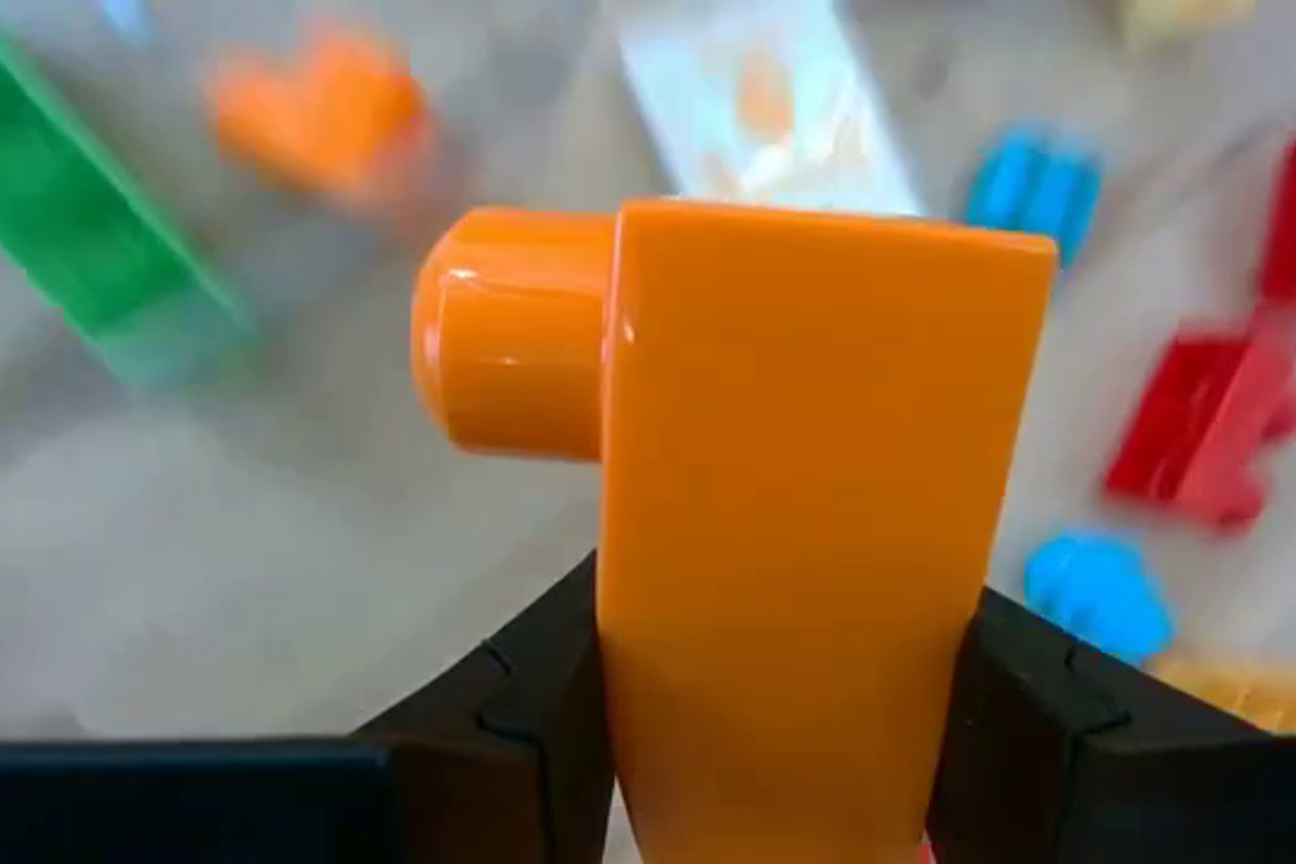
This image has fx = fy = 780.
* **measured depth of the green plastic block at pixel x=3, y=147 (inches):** 7
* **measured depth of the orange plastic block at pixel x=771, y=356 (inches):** 3
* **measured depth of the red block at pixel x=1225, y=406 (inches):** 9
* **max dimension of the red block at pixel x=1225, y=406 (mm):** 59
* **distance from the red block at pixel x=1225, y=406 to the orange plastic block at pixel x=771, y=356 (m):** 0.22
